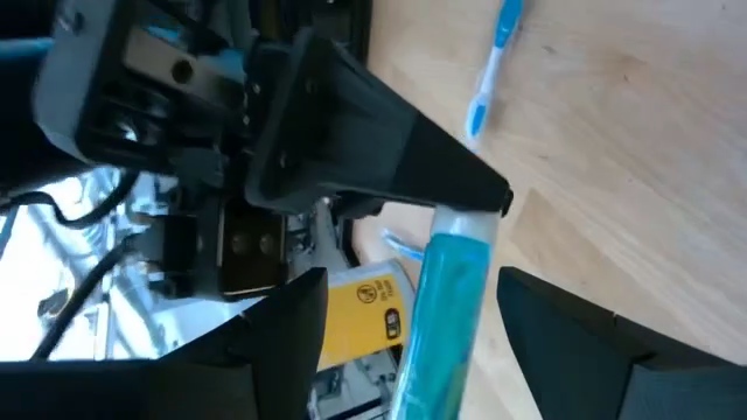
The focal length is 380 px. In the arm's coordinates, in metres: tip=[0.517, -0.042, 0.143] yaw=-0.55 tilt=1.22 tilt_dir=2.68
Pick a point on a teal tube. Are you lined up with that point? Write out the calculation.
Teal tube: pixel (458, 254)
Where the gripper would land, going straight down: (466, 267)
Offset right in the picture ≈ -0.004 m
Offset up in the picture ≈ 0.002 m
Picture right, in the arm's axes = (cos(yaw), sin(yaw)) = (cos(-0.55), sin(-0.55)) = (0.853, -0.523)
Picture up, in the arm's axes = (-sin(yaw), cos(yaw)) = (0.523, 0.853)
Move = offset right × picture right + offset up × picture up = -0.004 × (0.853, -0.523) + 0.002 × (0.523, 0.853) = (-0.002, 0.004) m
New position = tip + move = (0.517, -0.042) + (-0.002, 0.004) = (0.515, -0.038) m
Distance to move = √((-0.002)² + 0.004²) = 0.004 m
Lined up (within 0.02 m)? 0.004 < 0.02, so yes
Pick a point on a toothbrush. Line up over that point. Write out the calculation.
Toothbrush: pixel (479, 104)
Where the gripper would land, going straight down: (466, 267)
Offset right in the picture ≈ -0.148 m (as if seen from straight overhead; perspective puts the point's pixel right of the landing spot)
Offset up in the picture ≈ 0.023 m
Picture right, in the arm's axes = (cos(yaw), sin(yaw)) = (cos(-0.55), sin(-0.55)) = (0.853, -0.523)
Picture up, in the arm's axes = (-sin(yaw), cos(yaw)) = (0.523, 0.853)
Move = offset right × picture right + offset up × picture up = -0.148 × (0.853, -0.523) + 0.023 × (0.523, 0.853) = (-0.114, 0.097) m
New position = tip + move = (0.517, -0.042) + (-0.114, 0.097) = (0.403, 0.055) m
Distance to move = √((-0.114)² + 0.097²) = 0.150 m
Lined up before moving (within 0.02 m)? 0.150 ≥ 0.02, so no
